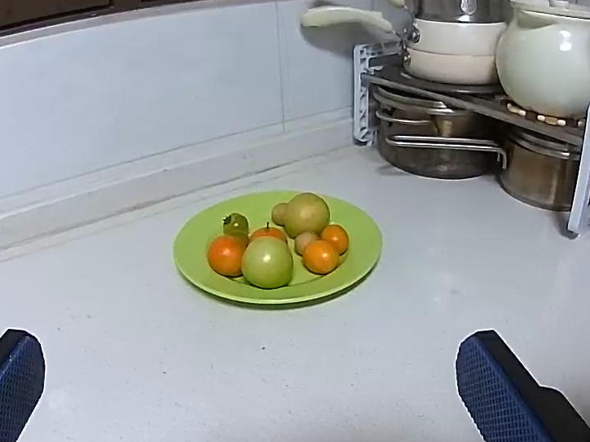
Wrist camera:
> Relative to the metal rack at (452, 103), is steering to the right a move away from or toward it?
toward
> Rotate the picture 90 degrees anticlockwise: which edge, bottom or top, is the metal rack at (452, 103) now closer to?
top
